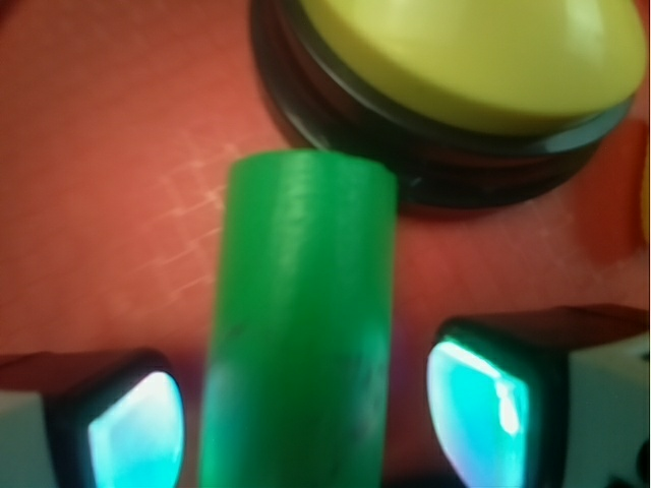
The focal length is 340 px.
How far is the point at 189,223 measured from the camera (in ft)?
0.271

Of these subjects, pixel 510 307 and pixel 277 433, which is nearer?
pixel 277 433

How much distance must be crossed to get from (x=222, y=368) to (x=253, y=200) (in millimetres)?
31

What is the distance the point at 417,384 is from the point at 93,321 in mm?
81

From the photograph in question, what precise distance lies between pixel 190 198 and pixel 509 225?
0.080 meters

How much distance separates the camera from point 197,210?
8.3 cm

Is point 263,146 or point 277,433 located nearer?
point 277,433

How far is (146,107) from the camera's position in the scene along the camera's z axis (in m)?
0.087

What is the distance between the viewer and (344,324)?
5.8cm

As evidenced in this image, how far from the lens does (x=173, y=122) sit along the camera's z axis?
0.086 metres

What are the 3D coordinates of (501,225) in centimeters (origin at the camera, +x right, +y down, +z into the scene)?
(4.9, -0.6, 8.3)

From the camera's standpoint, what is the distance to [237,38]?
0.290 feet

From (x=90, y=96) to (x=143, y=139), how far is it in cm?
2.4

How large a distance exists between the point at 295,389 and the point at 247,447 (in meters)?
0.013

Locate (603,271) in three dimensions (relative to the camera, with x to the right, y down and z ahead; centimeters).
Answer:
(7.7, 0.6, 8.1)

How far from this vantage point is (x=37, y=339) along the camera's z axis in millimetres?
83

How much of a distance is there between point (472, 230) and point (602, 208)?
1.45 inches

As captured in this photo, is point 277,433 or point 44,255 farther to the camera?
point 44,255

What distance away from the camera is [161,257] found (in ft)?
0.269

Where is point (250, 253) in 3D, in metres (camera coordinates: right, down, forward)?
(-0.010, 0.001, 0.060)

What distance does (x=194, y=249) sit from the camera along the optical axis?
0.269 ft
